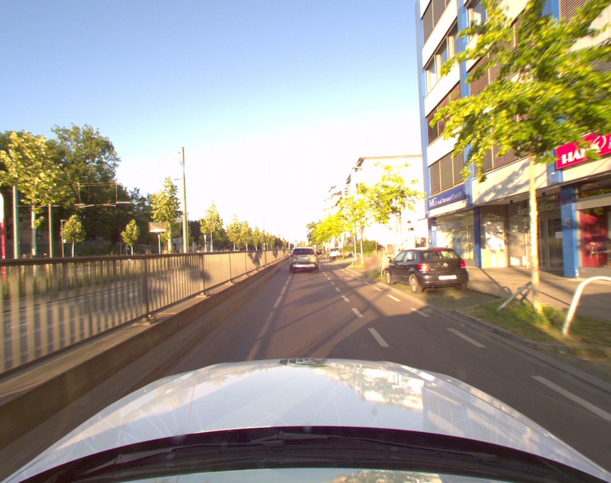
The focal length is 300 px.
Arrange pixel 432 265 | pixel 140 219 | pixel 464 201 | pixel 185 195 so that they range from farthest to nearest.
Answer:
pixel 140 219 → pixel 185 195 → pixel 464 201 → pixel 432 265

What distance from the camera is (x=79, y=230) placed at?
2966cm

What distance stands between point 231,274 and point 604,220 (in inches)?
477

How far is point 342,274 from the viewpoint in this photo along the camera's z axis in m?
16.9

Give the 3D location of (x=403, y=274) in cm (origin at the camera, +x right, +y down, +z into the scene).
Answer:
(340, 117, 1049)

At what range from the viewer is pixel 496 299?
7234mm

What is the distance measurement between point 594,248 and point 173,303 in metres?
12.6

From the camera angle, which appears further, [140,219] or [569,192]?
[140,219]

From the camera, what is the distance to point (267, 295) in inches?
379

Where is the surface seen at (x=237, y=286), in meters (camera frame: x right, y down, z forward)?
(-2.22, 1.41, 9.36)

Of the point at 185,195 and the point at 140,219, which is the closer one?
the point at 185,195

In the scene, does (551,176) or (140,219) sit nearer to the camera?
(551,176)

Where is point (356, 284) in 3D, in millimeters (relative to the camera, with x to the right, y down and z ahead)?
(2020, 1765, 12089)

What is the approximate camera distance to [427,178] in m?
20.1

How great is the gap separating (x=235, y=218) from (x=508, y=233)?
106ft

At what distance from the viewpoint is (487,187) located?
44.9ft

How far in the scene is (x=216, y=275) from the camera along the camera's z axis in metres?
7.90

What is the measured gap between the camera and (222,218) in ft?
98.2

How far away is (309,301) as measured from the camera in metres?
8.51

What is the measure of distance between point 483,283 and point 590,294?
2.85 meters

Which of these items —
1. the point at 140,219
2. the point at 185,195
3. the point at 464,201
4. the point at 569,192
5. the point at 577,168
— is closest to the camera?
the point at 577,168

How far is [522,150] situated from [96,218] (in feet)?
188

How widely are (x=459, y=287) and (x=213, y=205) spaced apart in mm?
25678
